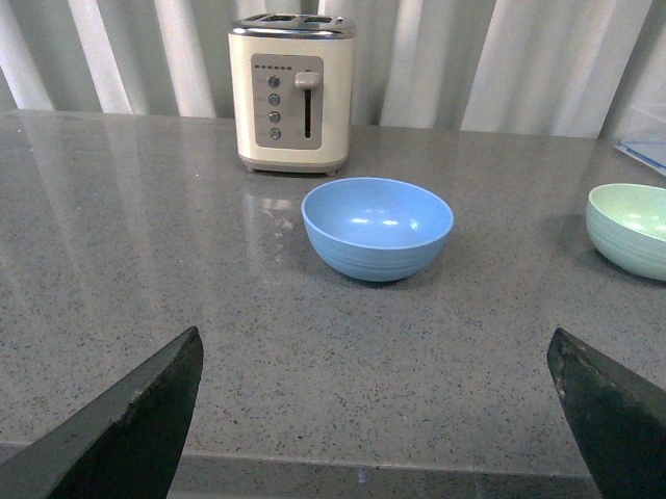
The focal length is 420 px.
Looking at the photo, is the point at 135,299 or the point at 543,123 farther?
the point at 543,123

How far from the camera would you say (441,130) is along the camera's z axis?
0.787 meters

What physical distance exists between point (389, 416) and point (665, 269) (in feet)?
0.941

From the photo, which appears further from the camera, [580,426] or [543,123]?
[543,123]

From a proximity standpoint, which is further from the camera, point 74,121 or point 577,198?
point 74,121

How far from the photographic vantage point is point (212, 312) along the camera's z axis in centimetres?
32.4

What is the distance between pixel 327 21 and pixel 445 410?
526mm

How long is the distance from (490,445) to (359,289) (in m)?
0.159

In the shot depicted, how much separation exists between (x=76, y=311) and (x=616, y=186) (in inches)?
20.72

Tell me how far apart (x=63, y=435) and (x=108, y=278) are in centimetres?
32.9

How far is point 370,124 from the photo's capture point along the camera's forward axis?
2.652 ft

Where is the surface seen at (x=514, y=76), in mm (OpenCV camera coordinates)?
(327, -323, 740)

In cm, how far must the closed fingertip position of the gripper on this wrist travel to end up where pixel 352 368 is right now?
18.8

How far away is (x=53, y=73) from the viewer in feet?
2.554

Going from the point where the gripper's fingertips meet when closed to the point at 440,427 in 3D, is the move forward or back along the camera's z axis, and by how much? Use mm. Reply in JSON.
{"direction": "forward", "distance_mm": 143}

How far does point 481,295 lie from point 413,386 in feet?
0.405

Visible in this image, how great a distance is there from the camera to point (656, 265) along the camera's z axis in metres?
0.357

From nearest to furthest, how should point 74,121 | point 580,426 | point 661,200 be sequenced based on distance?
point 580,426 → point 661,200 → point 74,121

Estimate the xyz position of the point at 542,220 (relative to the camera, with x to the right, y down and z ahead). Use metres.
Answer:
(0.245, -0.041, 0.482)

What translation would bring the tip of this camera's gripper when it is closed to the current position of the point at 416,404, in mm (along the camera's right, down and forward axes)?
(43, 72, 157)

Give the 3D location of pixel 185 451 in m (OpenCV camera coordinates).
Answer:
(-0.082, 0.109, 0.229)

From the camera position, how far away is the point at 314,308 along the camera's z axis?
1.094 ft

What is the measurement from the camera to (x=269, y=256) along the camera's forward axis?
0.395 metres

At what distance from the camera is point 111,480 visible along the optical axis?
0.066 m

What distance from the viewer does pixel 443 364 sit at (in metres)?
0.287

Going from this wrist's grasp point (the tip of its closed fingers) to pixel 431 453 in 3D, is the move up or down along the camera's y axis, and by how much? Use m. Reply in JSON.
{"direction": "down", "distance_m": 0.090}

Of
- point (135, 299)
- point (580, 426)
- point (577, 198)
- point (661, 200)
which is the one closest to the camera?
point (580, 426)
